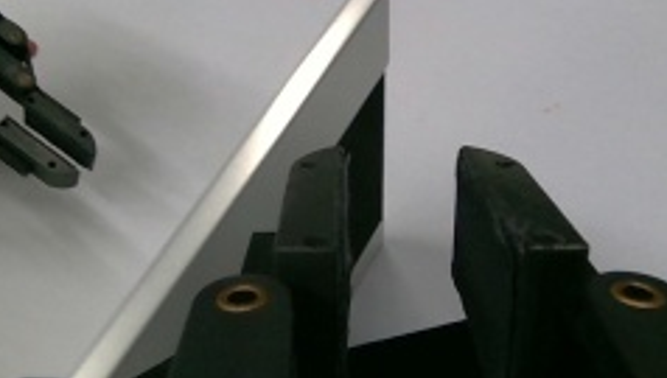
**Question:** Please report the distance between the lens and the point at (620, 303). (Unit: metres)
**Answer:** 0.067

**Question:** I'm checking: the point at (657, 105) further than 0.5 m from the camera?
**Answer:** Nope.

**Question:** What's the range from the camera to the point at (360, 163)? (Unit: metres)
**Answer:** 0.180

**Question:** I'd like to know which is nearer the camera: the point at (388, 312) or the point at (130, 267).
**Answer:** point at (388, 312)

